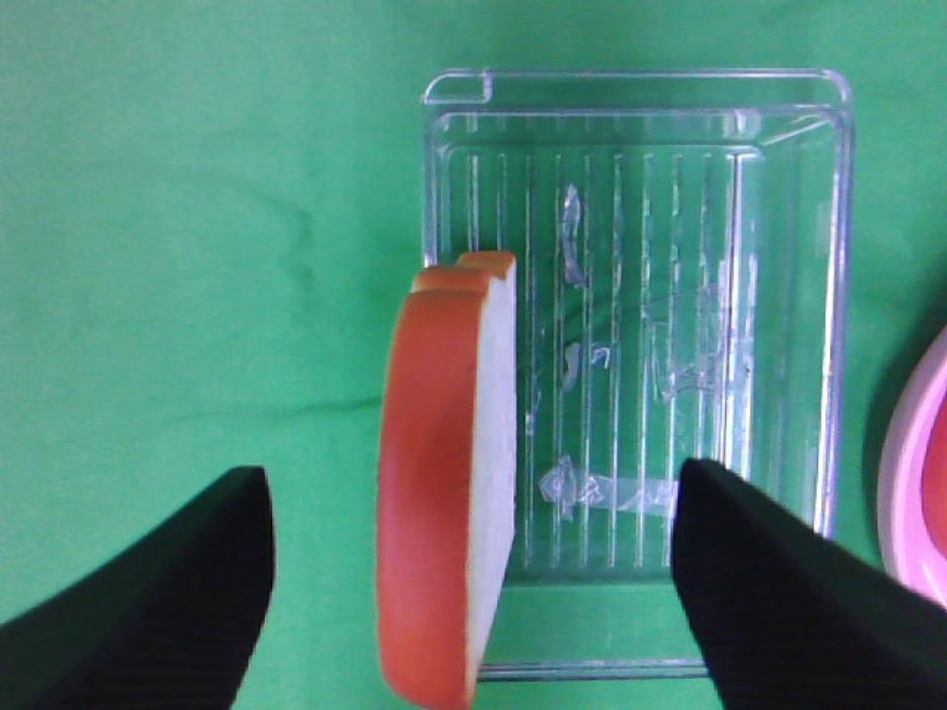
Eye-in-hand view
(1) How should I move, left or right, to get my gripper in line with the tray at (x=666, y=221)?
Solution: right
(2) how much to nudge the hand left or right for the standing bread slice
Report lengths in meters. Count right as positive.
Solution: -0.008
(3) If the hand keeps moving straight where it points, how far until the fingertips are level with the standing bread slice? Report lengths in meters.
Solution: 0.022
